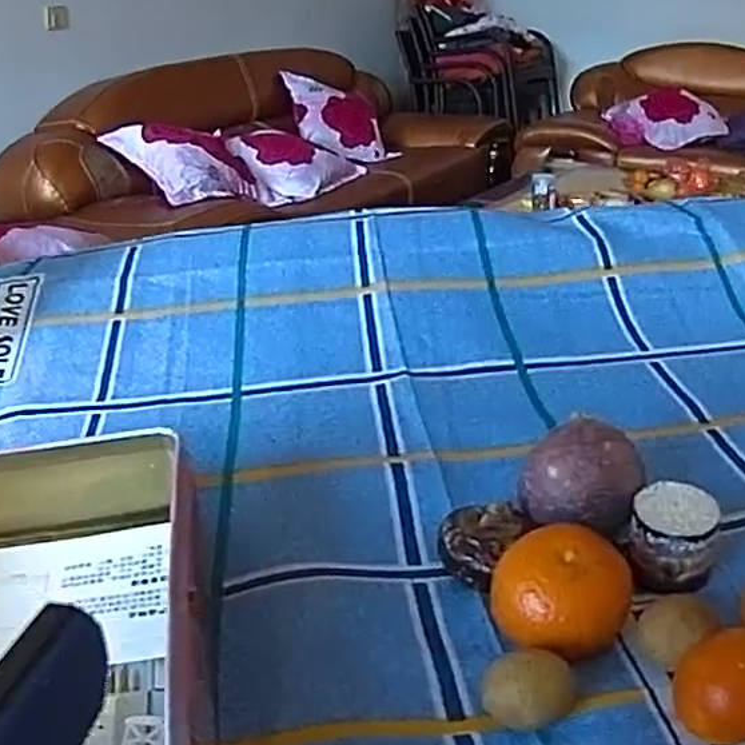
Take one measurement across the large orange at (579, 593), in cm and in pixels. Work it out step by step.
Actual size ≈ 4.6 cm
Edges: (491, 575), (631, 604)
Size in the image = √((631 - 491)² + (604 - 575)²) = 143 px
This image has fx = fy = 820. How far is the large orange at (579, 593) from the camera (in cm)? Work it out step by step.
Depth = focal length × actual size / size in the image = 820 × 4.6 / 143 = 26.4 cm
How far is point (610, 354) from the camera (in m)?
0.462
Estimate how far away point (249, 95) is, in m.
2.982
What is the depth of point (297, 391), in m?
0.433
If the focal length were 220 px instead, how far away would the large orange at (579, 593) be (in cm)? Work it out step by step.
Depth = focal length × actual size / size in the image = 220 × 4.6 / 143 = 7.1 cm
